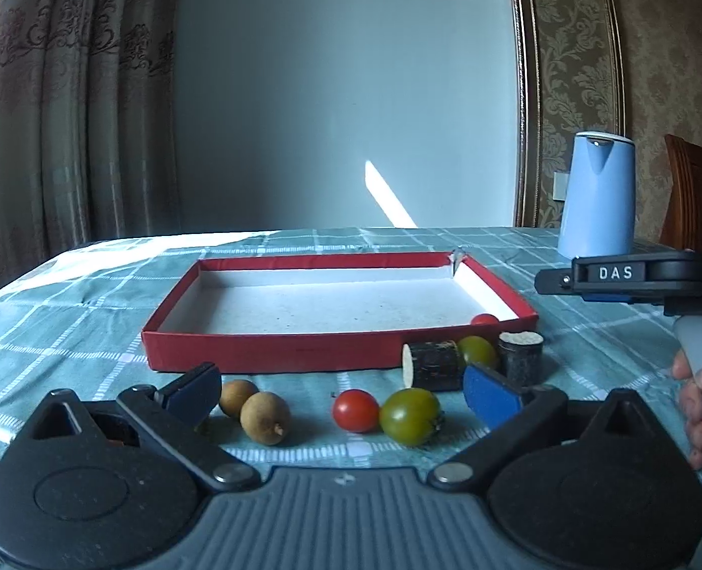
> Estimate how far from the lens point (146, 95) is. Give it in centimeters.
105
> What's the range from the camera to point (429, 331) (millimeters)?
267
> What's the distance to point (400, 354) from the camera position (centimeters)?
27
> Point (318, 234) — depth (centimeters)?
70
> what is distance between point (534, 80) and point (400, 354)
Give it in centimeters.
109
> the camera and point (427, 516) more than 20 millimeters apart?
yes
